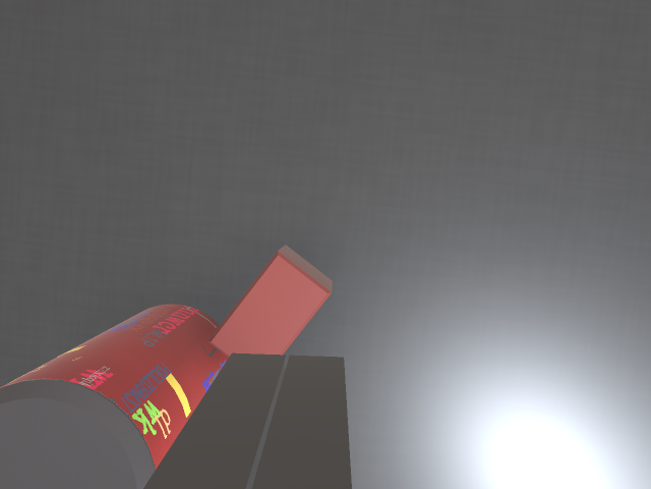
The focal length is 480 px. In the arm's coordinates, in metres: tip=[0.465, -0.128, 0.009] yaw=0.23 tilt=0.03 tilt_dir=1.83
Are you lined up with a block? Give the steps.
Block: at (274, 307)
Spot straight below the gripper: (308, 309)
Error right in the image ≈ -0.016 m
Error up in the image ≈ 0.001 m
Image right, in the arm's axes = (cos(yaw), sin(yaw)) = (cos(0.23), sin(0.23)) = (0.974, 0.228)
Image up, in the arm's axes = (-sin(yaw), cos(yaw)) = (-0.228, 0.974)
Move = error right · image right + error up · image up = -0.016 · (0.974, 0.228) + 0.001 · (-0.228, 0.974) = (-0.016, -0.003) m
New position = tip + move = (0.465, -0.128) + (-0.016, -0.003) = (0.449, -0.131) m
Length of the move = √((-0.016)² + (-0.003)²) = 0.016 m
Lined up (within 0.02 m)? 0.016 < 0.02, so yes
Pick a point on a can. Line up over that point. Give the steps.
Can: at (108, 403)
Spot straight below the gripper: (308, 309)
Error right in the image ≈ -0.055 m
Error up in the image ≈ -0.013 m
Image right, in the arm's axes = (cos(yaw), sin(yaw)) = (cos(0.23), sin(0.23)) = (0.974, 0.228)
Image up, in the arm's axes = (-sin(yaw), cos(yaw)) = (-0.228, 0.974)
Move = error right · image right + error up · image up = -0.055 · (0.974, 0.228) + (-0.013) · (-0.228, 0.974) = (-0.051, -0.025) m
New position = tip + move = (0.465, -0.128) + (-0.051, -0.025) = (0.414, -0.153) m
Length of the move = √((-0.051)² + (-0.025)²) = 0.057 m
Lined up already (within 0.02 m)? 0.057 ≥ 0.02, so no
